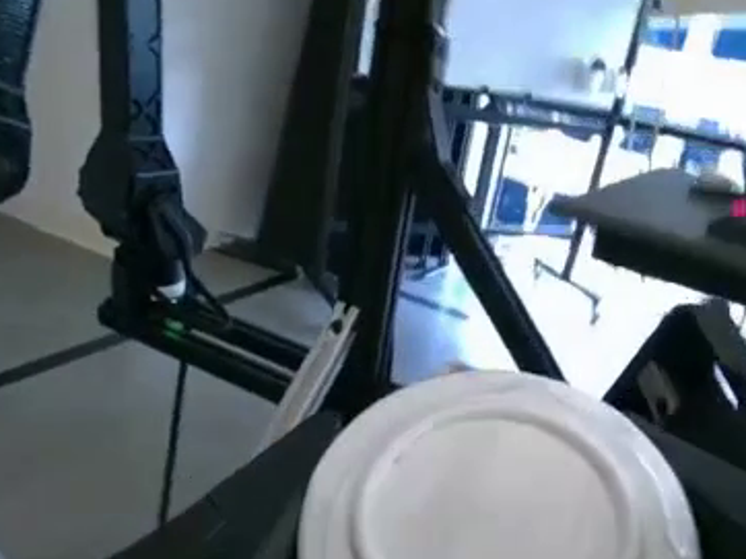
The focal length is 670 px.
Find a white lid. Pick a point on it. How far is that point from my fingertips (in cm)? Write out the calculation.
Where the fingertips would meet: pixel (476, 439), depth: about 10.9 cm
White lid: pixel (499, 533), depth: about 7.3 cm
Ahead = object depth - fingertip depth = 7.3 - 10.9 = -3.6 cm
Right of the fingertips: about -0.1 cm
Down from the fingertips: about 0.4 cm
Straight-line distance = sqrt(ahead^2 + right^2 + down^2) = sqrt((-3.6)^2 + (-0.1)^2 + 0.4^2) = 3.6 cm
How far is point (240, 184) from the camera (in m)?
2.97
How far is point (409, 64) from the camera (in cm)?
39.9
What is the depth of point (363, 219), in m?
0.45
